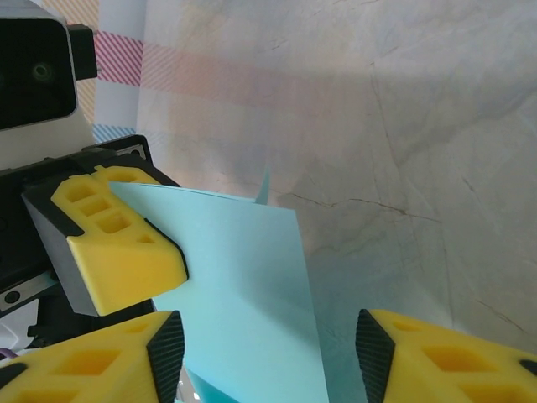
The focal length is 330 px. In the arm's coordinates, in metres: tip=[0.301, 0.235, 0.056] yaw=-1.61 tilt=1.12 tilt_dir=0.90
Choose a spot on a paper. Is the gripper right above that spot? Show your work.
Paper: at (243, 293)
Where the gripper would land: (297, 322)
Gap right in the picture ~ -0.018 m
Gap up in the picture ~ 0.007 m
Picture right, in the arm's axes = (cos(yaw), sin(yaw)) = (cos(-1.61), sin(-1.61)) = (-0.039, -0.999)
Picture up, in the arm's axes = (-sin(yaw), cos(yaw)) = (0.999, -0.039)
Move = gap right * picture right + gap up * picture up = -0.018 * (-0.039, -0.999) + 0.007 * (0.999, -0.039) = (0.008, 0.018) m
Goal = tip + move = (0.301, 0.235) + (0.008, 0.018) = (0.309, 0.253) m
Distance to move = sqrt(0.008**2 + 0.018**2) = 0.01970 m
Lined up (within 0.02 m)? 0.01970 < 0.02, so yes
